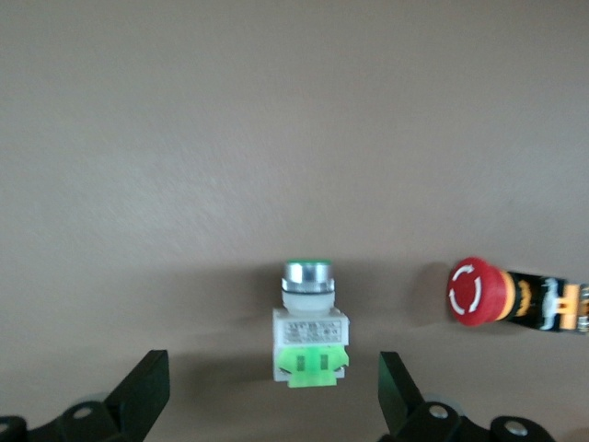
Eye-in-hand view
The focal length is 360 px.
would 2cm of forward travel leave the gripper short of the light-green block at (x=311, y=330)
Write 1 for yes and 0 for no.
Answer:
0
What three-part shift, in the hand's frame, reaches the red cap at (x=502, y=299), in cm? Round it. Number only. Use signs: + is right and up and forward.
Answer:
[12, 2, 2]
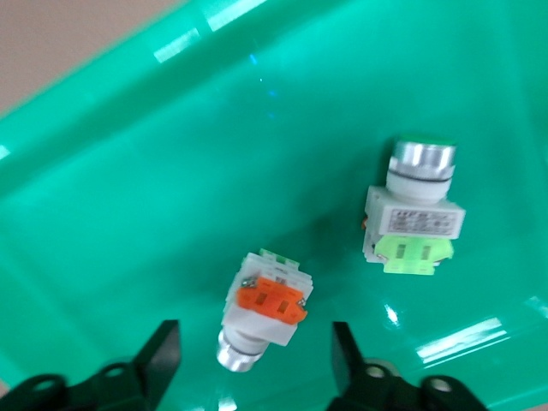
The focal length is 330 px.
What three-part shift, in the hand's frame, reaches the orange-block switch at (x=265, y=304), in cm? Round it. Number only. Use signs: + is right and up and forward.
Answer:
[0, 2, 0]
